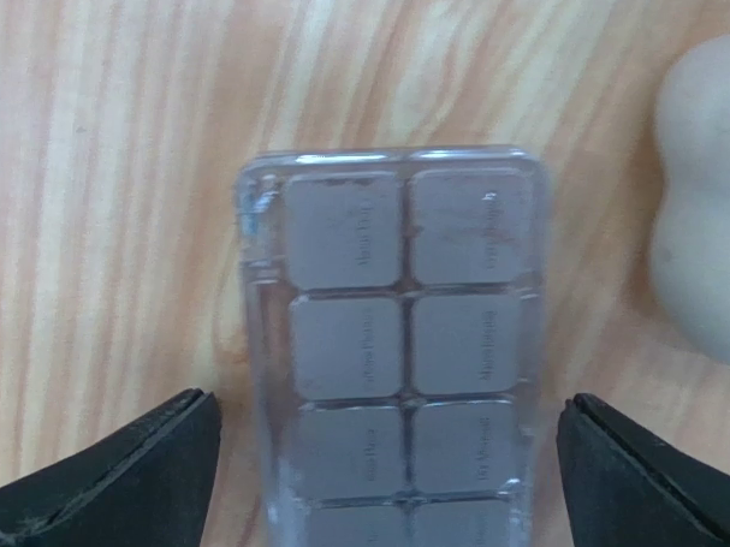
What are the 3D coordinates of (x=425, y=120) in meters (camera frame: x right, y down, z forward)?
(0.010, -0.026, 0.136)

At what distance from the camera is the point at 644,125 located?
0.452 feet

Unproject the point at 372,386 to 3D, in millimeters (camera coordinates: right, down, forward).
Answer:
(1, 20, 138)

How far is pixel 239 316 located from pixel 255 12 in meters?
0.05

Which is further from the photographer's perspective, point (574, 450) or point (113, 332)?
point (113, 332)

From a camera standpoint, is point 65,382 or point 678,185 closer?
point 678,185

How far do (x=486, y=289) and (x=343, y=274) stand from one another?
25 mm

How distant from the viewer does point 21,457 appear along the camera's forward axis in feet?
0.50

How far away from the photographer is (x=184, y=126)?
0.14m

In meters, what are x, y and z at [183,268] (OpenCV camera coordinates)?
(-0.033, -0.001, 0.142)

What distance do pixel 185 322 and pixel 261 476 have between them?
3.3cm

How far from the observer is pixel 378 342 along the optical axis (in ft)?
0.44

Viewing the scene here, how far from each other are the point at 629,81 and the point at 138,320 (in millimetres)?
98

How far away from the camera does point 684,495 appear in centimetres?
9.1

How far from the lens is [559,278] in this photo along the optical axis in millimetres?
146

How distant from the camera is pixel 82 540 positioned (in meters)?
0.09

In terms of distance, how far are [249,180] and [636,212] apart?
7.1 centimetres

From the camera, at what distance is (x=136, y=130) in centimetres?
13.5

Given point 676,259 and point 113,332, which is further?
point 113,332

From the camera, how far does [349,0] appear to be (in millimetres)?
129

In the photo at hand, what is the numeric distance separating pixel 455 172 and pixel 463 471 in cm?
5.6
